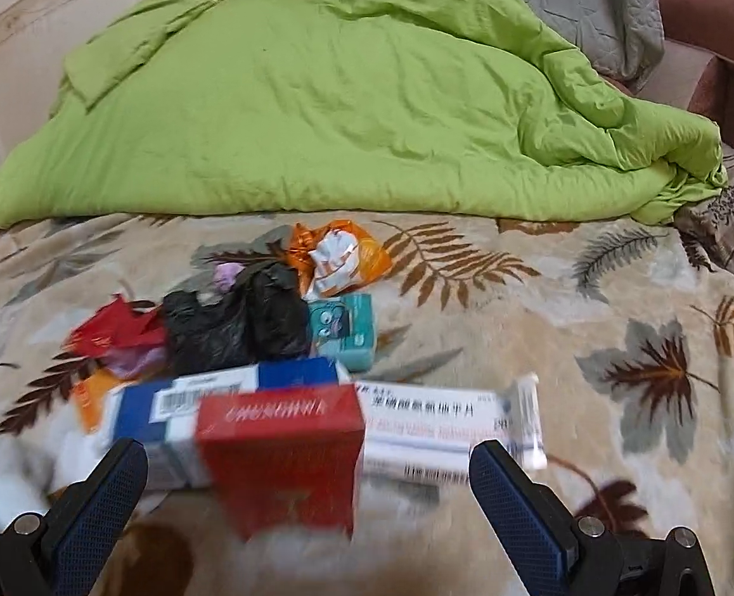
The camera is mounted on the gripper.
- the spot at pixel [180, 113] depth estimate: 44 centimetres.
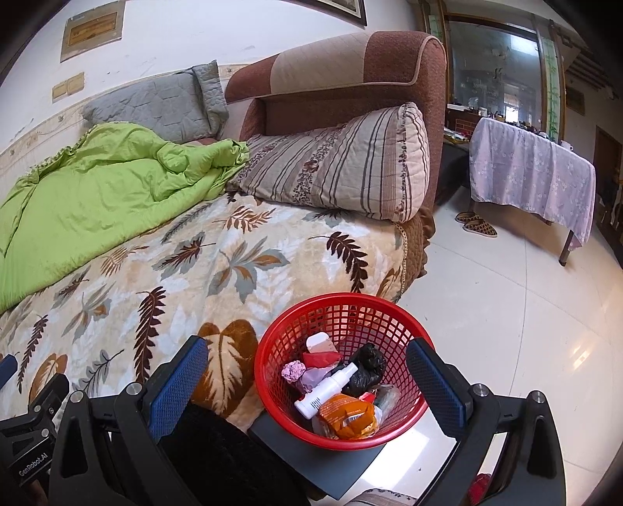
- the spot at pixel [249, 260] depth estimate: 42 centimetres.
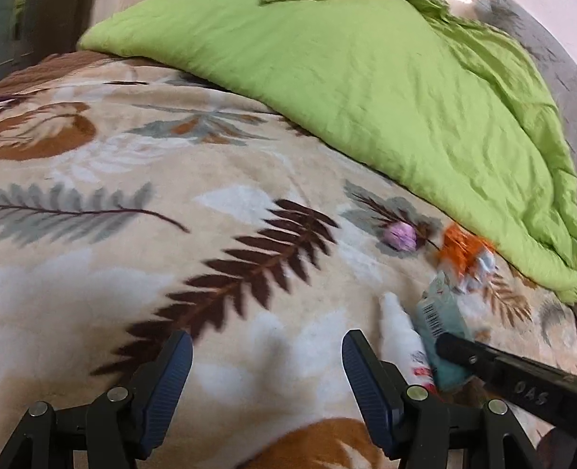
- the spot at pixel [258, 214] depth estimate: 22 centimetres.
